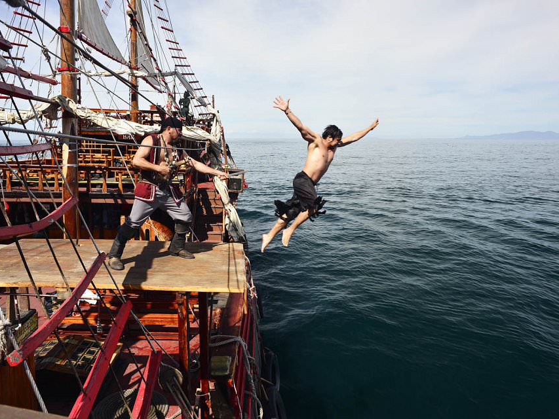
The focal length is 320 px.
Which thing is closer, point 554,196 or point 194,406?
point 194,406

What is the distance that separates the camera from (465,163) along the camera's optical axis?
74966 millimetres

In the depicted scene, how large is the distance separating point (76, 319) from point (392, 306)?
1123 cm

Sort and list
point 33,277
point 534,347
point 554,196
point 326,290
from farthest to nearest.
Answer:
point 554,196
point 326,290
point 534,347
point 33,277

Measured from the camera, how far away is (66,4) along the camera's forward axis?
7.77m

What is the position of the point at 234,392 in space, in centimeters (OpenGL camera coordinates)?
(-75, -304, -522)

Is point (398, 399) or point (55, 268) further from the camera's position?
point (398, 399)

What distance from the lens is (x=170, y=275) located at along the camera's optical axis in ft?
13.1

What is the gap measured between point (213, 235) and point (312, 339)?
592cm

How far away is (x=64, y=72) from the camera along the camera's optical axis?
8.28 metres

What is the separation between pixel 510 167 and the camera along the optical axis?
213 ft

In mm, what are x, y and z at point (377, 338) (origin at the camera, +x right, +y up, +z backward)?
(3426, -4537, -11242)

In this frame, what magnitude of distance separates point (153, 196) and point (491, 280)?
1610cm

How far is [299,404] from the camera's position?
860 cm

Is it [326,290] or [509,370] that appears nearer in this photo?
[509,370]

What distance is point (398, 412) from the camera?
27.3 ft

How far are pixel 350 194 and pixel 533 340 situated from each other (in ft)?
93.4

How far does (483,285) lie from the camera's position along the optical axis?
1466 centimetres

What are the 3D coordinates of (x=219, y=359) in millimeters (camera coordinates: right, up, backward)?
(-1004, -2519, -5254)

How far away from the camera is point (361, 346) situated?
10868mm

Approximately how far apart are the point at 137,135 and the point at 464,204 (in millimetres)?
29806

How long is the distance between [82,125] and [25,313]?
55.8 feet

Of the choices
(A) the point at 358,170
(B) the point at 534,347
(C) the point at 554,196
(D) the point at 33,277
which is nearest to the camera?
(D) the point at 33,277
